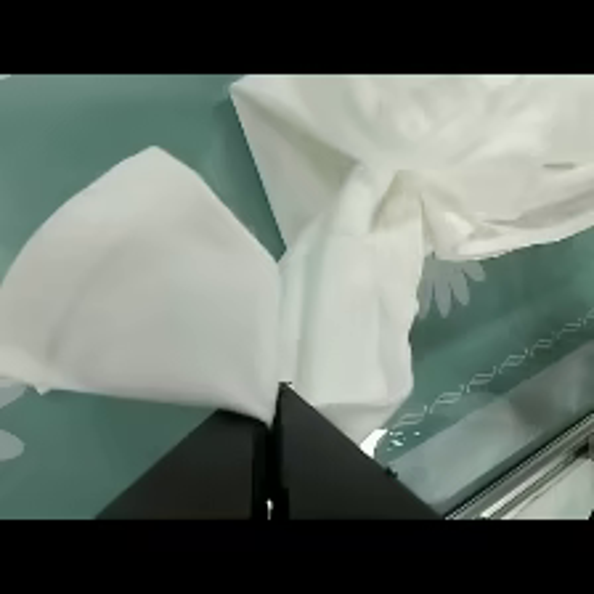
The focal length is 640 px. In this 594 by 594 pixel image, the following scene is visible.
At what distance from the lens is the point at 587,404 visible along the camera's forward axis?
50.4 cm

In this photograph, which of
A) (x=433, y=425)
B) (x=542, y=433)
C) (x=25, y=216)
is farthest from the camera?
(x=542, y=433)

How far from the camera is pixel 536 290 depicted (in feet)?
1.506

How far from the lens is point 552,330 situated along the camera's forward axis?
0.473 m

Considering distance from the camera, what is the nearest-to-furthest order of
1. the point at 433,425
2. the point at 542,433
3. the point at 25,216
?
the point at 25,216 → the point at 433,425 → the point at 542,433

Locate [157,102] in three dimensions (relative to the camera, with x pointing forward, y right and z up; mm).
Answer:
(288, -54, 93)

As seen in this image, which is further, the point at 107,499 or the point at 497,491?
the point at 497,491

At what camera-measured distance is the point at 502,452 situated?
1.462 ft

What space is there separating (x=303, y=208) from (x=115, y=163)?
91 millimetres

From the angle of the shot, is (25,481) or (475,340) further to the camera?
(475,340)

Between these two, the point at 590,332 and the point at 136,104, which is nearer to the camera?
the point at 136,104

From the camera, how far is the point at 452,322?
1.341 feet

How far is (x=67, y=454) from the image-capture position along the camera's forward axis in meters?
0.273

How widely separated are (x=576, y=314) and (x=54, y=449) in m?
0.396

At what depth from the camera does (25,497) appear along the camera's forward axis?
26.4 centimetres

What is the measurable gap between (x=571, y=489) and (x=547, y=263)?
0.569ft

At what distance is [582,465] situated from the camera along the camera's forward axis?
0.483 metres

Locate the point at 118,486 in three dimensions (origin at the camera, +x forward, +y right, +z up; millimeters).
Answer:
(287, -71, -81)

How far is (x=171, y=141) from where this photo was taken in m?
0.293

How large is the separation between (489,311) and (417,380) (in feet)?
0.258

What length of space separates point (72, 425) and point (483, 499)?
0.285 metres

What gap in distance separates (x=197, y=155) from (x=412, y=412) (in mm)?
204

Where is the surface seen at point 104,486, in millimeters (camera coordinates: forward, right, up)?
(283, -76, -80)
